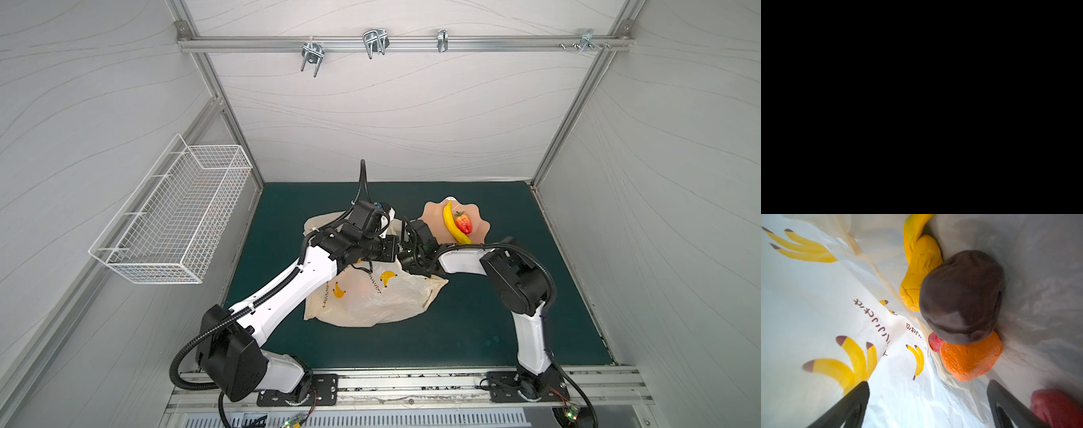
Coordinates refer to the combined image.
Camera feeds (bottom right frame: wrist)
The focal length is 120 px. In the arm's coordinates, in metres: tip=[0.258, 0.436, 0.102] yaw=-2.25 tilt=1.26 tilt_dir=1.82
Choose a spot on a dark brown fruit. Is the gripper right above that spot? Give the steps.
Dark brown fruit: pixel (960, 296)
Where the gripper would land: (984, 350)
Offset right in the picture ~ -0.039 m
Offset up in the picture ~ 0.039 m
Picture right, in the arm's axes = (cos(yaw), sin(yaw)) = (cos(-2.25), sin(-2.25)) = (-0.628, -0.778)
Picture up, in the arm's axes = (-sin(yaw), cos(yaw)) = (0.778, -0.628)
Move = offset right * picture right + offset up * picture up = -0.039 * (-0.628, -0.778) + 0.039 * (0.778, -0.628) = (0.055, 0.006) m
Target = tip + move = (0.258, 0.436) + (0.055, 0.006) = (0.313, 0.442) m
Distance to move = sqrt(0.055**2 + 0.006**2) = 0.055 m
Lined up (within 0.02 m)? 0.055 >= 0.02, so no
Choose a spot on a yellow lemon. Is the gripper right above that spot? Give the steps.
Yellow lemon: pixel (918, 275)
Where the gripper would land: (984, 350)
Offset right in the picture ~ -0.090 m
Offset up in the picture ~ -0.011 m, ignoring height (the point only appears above the landing spot because of the viewpoint)
Picture right, in the arm's axes = (cos(yaw), sin(yaw)) = (cos(-2.25), sin(-2.25)) = (-0.628, -0.778)
Picture up, in the arm's axes = (-sin(yaw), cos(yaw)) = (0.778, -0.628)
Move = offset right * picture right + offset up * picture up = -0.090 * (-0.628, -0.778) + (-0.011) * (0.778, -0.628) = (0.048, 0.077) m
Target = tip + move = (0.258, 0.436) + (0.048, 0.077) = (0.306, 0.513) m
Distance to move = sqrt(0.048**2 + 0.077**2) = 0.091 m
Lined up (within 0.02 m)? 0.091 >= 0.02, so no
